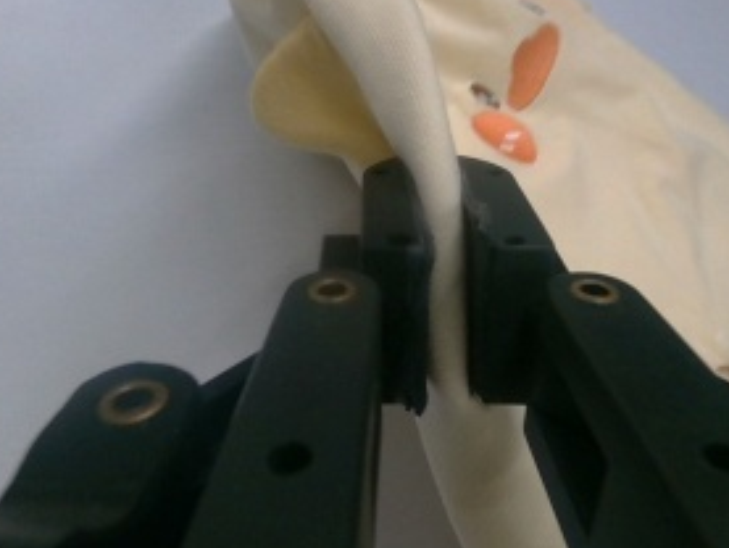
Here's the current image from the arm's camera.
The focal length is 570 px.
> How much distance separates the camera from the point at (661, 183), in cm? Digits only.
24.3
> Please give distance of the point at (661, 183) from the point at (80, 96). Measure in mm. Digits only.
232
